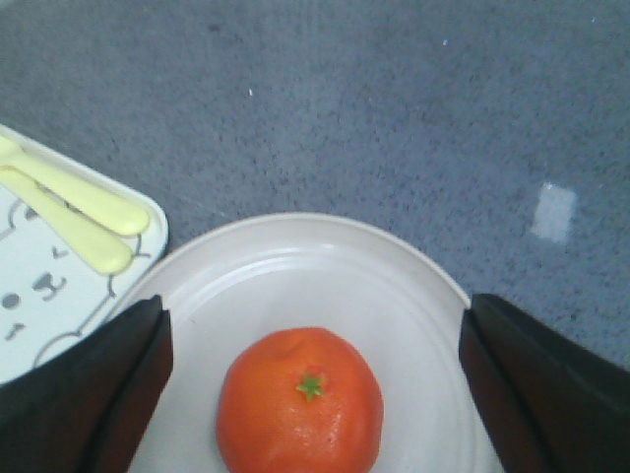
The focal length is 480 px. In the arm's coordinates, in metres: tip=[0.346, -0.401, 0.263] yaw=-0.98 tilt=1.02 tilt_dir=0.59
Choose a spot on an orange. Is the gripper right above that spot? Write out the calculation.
Orange: pixel (300, 411)
Spot straight below the gripper: (301, 444)
Offset right in the picture ≈ -0.001 m
Offset up in the picture ≈ 0.011 m
Picture right, in the arm's axes = (cos(yaw), sin(yaw)) = (cos(-0.98), sin(-0.98)) = (0.557, -0.830)
Picture up, in the arm's axes = (-sin(yaw), cos(yaw)) = (0.830, 0.557)
Move = offset right * picture right + offset up * picture up = -0.001 * (0.557, -0.830) + 0.011 * (0.830, 0.557) = (0.009, 0.007) m
Goal = tip + move = (0.346, -0.401) + (0.009, 0.007) = (0.355, -0.394) m
Distance to move = sqrt(0.009^2 + 0.007^2) = 0.011 m
Lined up (within 0.02 m)? 0.011 < 0.02, so yes
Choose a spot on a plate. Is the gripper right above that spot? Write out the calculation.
Plate: pixel (259, 276)
Spot straight below the gripper: (301, 444)
Offset right in the picture ≈ -0.026 m
Offset up in the picture ≈ 0.096 m
Picture right, in the arm's axes = (cos(yaw), sin(yaw)) = (cos(-0.98), sin(-0.98)) = (0.557, -0.830)
Picture up, in the arm's axes = (-sin(yaw), cos(yaw)) = (0.830, 0.557)
Move = offset right * picture right + offset up * picture up = -0.026 * (0.557, -0.830) + 0.096 * (0.830, 0.557) = (0.065, 0.075) m
Goal = tip + move = (0.346, -0.401) + (0.065, 0.075) = (0.411, -0.326) m
Distance to move = sqrt(0.065^2 + 0.075^2) = 0.099 m
Lined up (within 0.02 m)? 0.099 >= 0.02, so no
